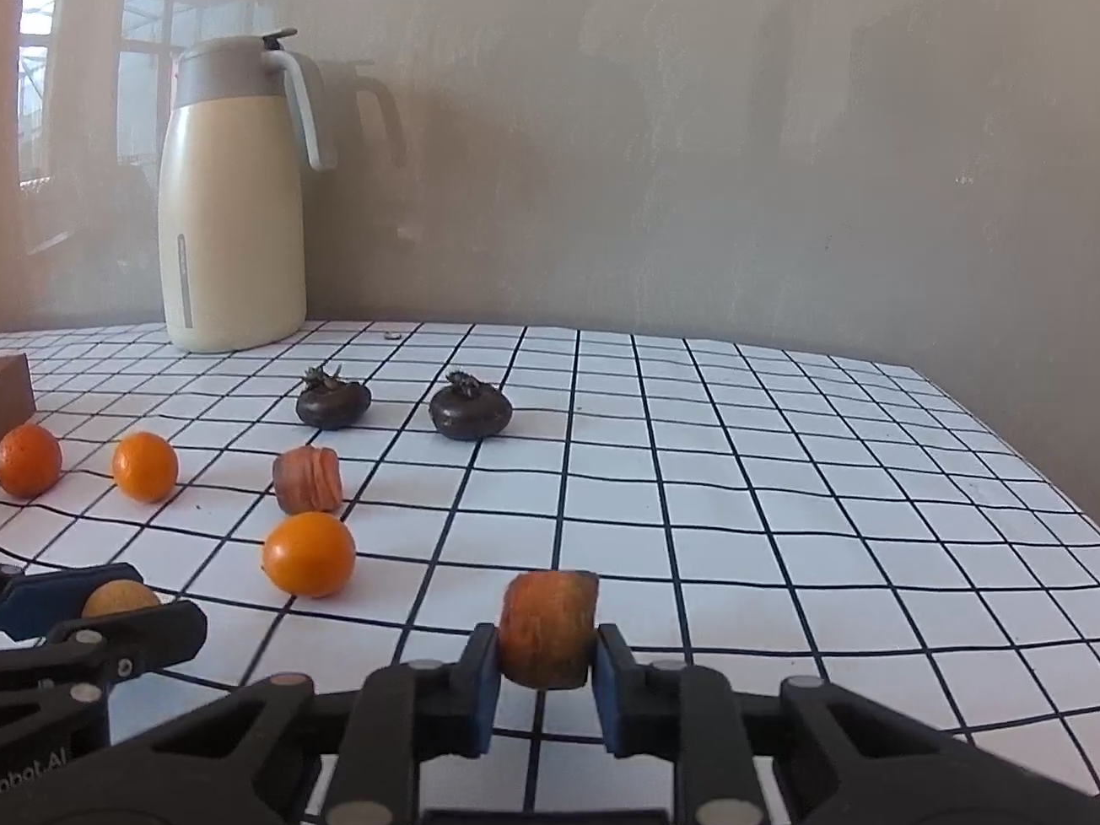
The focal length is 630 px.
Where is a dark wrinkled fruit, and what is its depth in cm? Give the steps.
Position in the image: (470, 409)
Endpoints: (435, 394), (503, 428)
Size in the image = √((503 − 435)² + (428 − 394)²) = 76 px
Real size ≈ 4.2 cm
Depth = focal length × real size ÷ size in the image = 630 × 4.2 ÷ 76 = 34.8 cm
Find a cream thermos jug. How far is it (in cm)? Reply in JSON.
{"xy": [231, 207], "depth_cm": 42.0}
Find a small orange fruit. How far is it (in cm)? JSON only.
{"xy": [310, 550], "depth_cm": 20.7}
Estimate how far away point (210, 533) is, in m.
0.250
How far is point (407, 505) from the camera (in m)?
0.280
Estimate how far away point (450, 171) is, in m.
0.516
